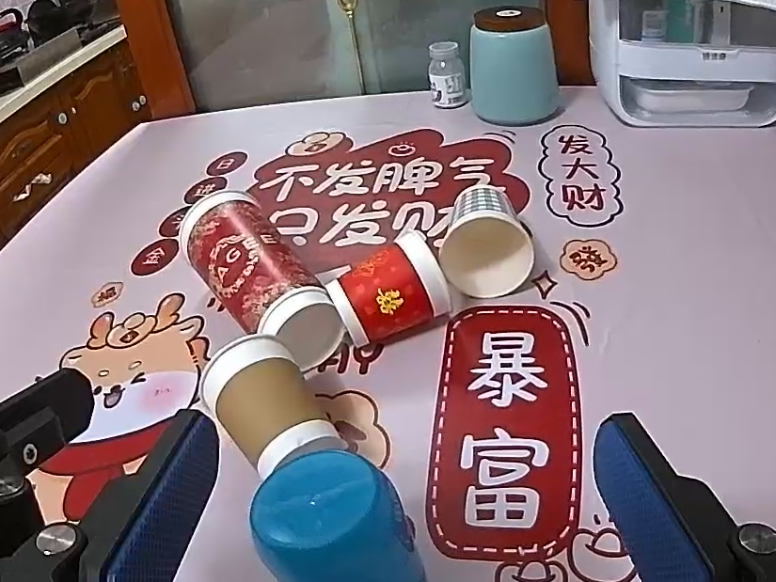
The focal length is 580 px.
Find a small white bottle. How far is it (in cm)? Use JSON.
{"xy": [448, 75], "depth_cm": 74.5}
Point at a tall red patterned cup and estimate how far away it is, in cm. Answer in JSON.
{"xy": [248, 268], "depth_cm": 41.9}
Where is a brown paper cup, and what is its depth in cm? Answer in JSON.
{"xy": [267, 404], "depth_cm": 32.6}
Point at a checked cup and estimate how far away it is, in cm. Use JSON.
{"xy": [483, 240], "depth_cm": 44.2}
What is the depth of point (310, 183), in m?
0.656
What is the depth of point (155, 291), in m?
0.533
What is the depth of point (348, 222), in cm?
57.6
